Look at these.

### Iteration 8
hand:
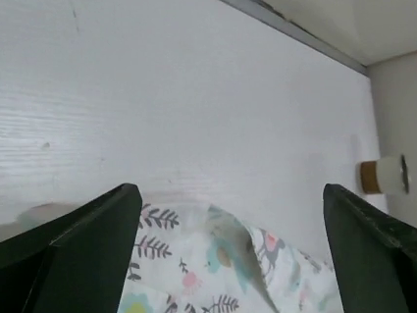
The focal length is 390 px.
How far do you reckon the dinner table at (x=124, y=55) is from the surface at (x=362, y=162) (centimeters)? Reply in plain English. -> Around 59.1 centimeters.
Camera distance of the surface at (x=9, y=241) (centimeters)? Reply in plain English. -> The depth is 9.4 centimeters.

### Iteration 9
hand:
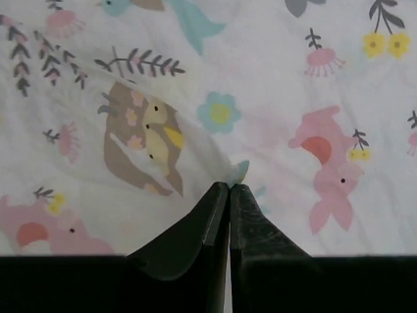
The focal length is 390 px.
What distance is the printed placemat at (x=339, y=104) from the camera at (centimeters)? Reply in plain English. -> 22.7 centimeters, roughly.
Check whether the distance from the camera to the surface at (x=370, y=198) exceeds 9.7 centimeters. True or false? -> True.
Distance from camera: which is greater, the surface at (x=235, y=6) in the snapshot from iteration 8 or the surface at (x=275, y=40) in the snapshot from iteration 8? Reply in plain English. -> The surface at (x=275, y=40) in the snapshot from iteration 8 is farther.

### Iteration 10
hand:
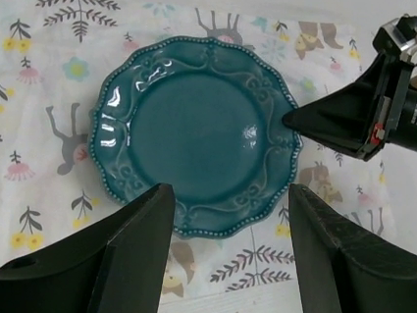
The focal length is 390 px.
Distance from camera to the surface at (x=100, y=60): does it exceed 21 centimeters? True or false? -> True.
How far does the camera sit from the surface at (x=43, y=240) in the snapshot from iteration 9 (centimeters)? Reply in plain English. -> It's 26.1 centimeters away.
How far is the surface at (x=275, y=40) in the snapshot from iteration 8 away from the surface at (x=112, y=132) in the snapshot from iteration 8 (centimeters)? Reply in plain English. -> 30.2 centimeters
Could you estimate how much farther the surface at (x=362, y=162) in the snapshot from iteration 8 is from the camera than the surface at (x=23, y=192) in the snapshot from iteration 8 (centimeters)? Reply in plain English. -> Depth difference is 52.3 centimeters.
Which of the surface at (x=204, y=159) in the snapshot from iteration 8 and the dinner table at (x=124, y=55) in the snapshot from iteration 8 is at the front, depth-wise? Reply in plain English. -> That's the dinner table at (x=124, y=55) in the snapshot from iteration 8.
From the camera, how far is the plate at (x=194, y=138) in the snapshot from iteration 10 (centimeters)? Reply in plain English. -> 38.2 centimeters.
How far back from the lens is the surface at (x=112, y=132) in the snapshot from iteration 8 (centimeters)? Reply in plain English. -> Somewhere near 26.8 centimeters.
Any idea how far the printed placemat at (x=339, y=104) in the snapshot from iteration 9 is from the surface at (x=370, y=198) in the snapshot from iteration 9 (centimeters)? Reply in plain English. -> They're about 6.2 centimeters apart.
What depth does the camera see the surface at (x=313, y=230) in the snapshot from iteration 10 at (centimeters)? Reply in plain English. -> Approximately 9.6 centimeters.
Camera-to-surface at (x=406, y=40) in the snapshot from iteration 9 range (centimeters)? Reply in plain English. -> It's 21.8 centimeters away.
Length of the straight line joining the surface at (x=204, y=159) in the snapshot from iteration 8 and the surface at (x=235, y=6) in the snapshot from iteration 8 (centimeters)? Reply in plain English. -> They're about 18.8 centimeters apart.
